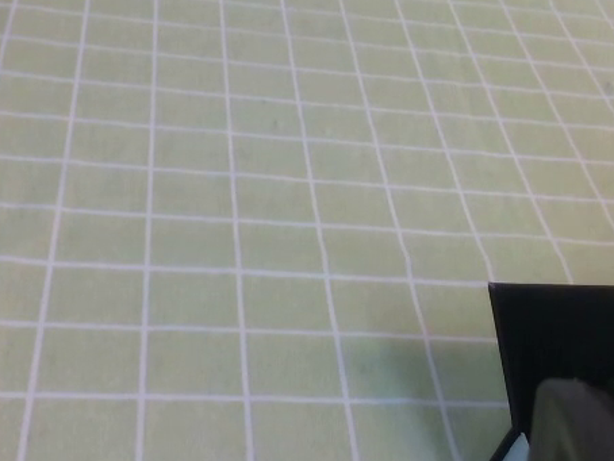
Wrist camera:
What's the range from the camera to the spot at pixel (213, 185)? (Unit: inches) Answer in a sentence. Looking through the camera, the spot at pixel (213, 185) is about 18.8 in away.
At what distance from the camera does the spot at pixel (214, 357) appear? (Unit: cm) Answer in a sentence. Looking through the camera, the spot at pixel (214, 357) is about 39.1 cm away.
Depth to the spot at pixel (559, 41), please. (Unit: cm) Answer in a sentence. From the viewpoint of this photo, the spot at pixel (559, 41) is 66.5 cm away.
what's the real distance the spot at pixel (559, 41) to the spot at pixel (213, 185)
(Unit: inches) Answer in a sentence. Taking depth into account, the spot at pixel (559, 41) and the spot at pixel (213, 185) are 13.3 in apart.
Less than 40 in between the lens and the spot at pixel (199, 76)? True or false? True
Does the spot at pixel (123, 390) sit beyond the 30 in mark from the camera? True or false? False
